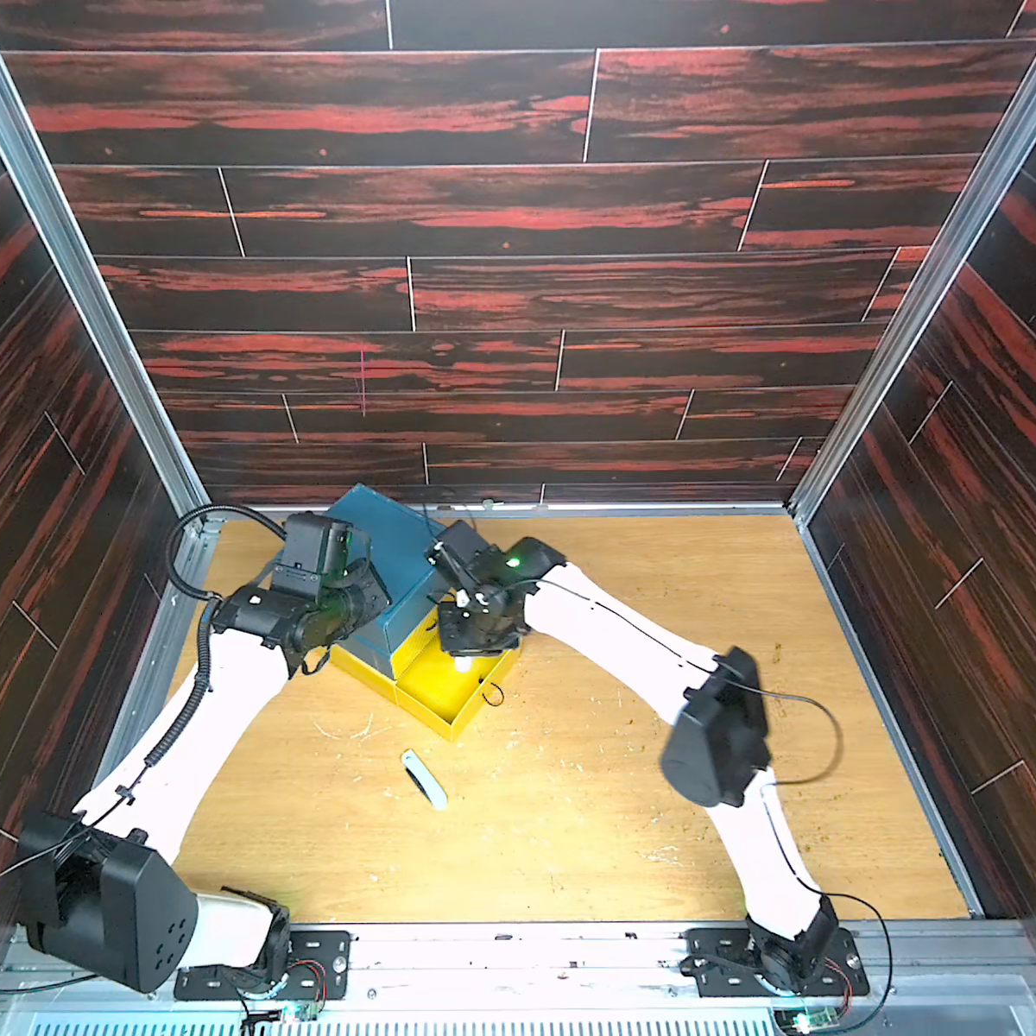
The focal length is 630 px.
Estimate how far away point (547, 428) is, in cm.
110.3
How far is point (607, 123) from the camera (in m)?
0.745
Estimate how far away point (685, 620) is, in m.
1.087
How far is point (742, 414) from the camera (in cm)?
108.9
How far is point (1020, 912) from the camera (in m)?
0.785
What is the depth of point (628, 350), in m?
0.978
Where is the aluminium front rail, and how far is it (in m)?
(988, 975), 0.745 m
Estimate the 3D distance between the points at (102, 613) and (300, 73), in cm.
76.5
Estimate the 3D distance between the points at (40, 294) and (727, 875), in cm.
117.4
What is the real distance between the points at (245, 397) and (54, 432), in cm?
29.6
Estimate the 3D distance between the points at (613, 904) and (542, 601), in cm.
44.7
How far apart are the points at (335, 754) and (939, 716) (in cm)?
87.5
